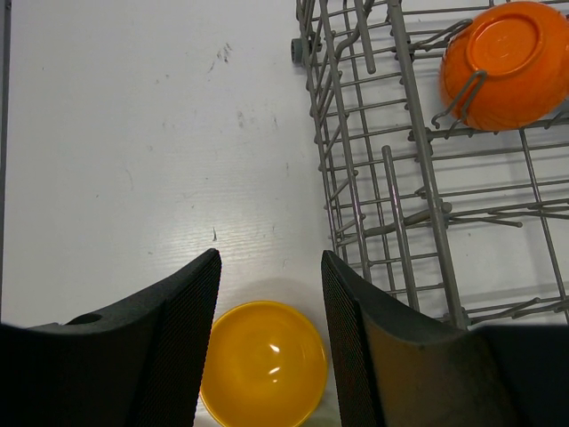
Gripper pointing at the rack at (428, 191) with under 40 mm of offset from its axis?
=> No.
Looking at this frame, should the TCP go left to align with the orange bowl at (516, 40)?
=> No.
How far must the arm move sideways so the gripper is aligned with the yellow bowl at (265, 371) in mm? No need to be exact.
=> left by 11
What's the approach-axis offset to the yellow bowl at (265, 371) from the fingertips in mm? No need to be exact.
=> 14
What is the projected distance from the fingertips to the orange bowl at (516, 40) along the approach direction in mm? No need to be exact.
=> 211
How far is the rack beyond where the jaws currently end, along the gripper axis in mm? No need to be exact.
=> 19
